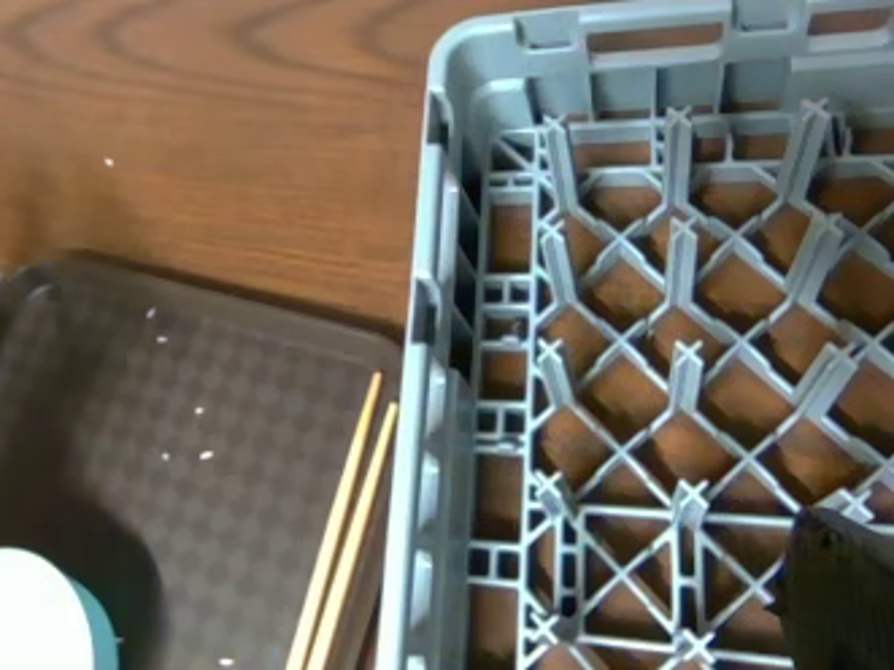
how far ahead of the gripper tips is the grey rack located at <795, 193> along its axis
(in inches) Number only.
12.8
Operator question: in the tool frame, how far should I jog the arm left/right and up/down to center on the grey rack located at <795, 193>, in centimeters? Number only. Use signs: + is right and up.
21.8, -7.1
